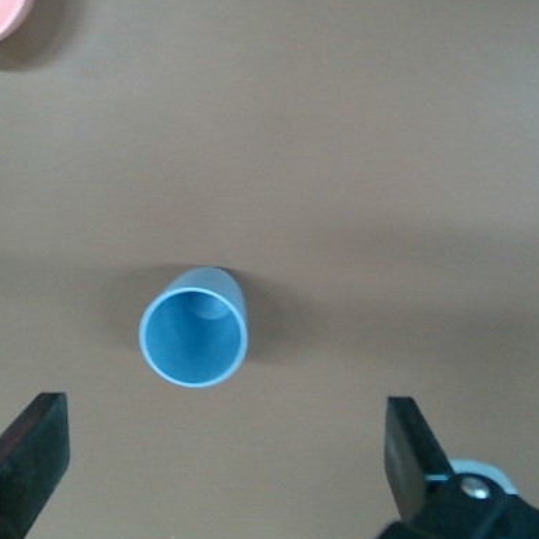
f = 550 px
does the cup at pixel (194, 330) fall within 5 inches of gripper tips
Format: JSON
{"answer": false}
